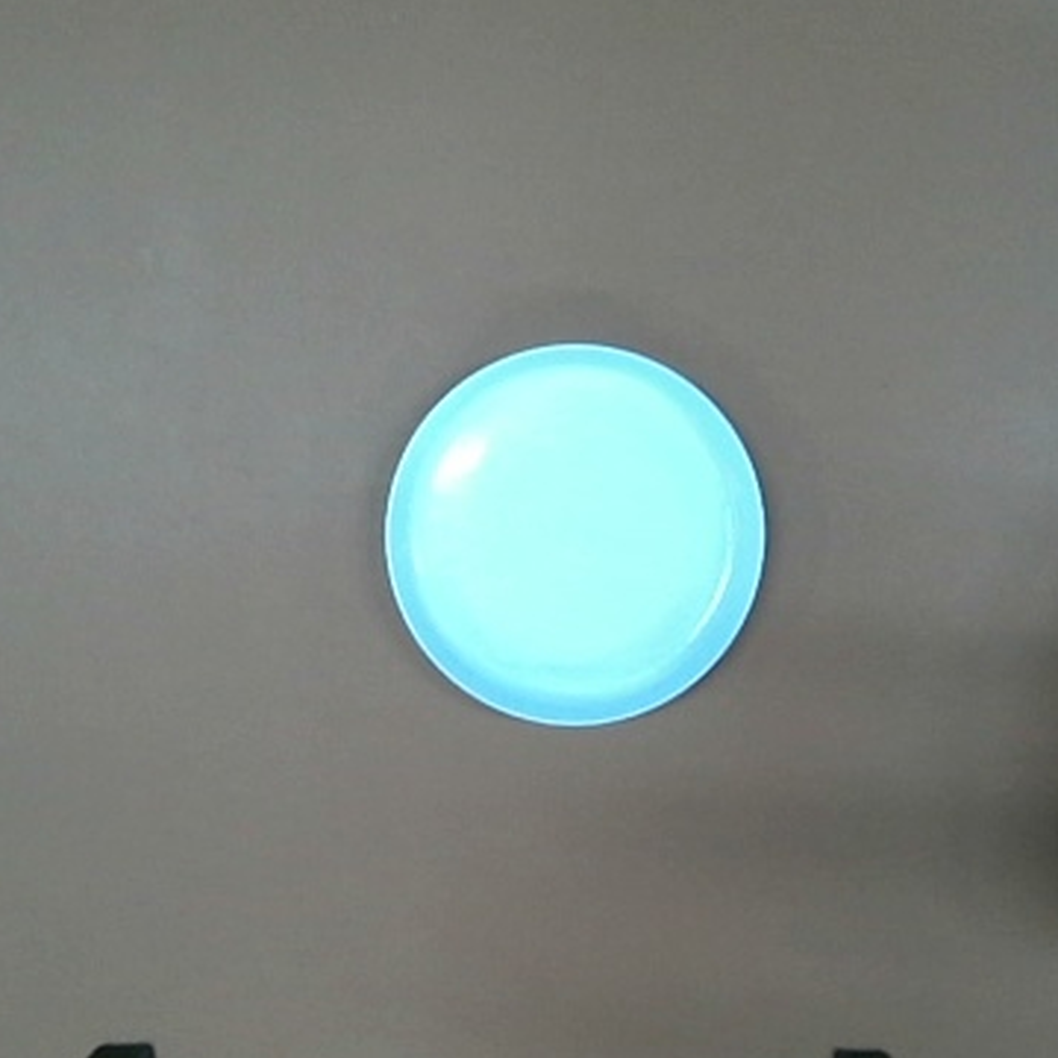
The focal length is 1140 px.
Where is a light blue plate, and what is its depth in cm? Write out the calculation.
Location: (577, 509)
Endpoints: (574, 345), (574, 724)
Span in pixels = 724 - 345 = 379 px
Actual span ~ 18.7 cm
Distance from the camera = focal length * actual span / span in pixels = 1140 * 18.7 / 379 = 56.2 cm
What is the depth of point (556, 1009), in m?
0.615
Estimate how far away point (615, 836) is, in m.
0.601
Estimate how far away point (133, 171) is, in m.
0.554
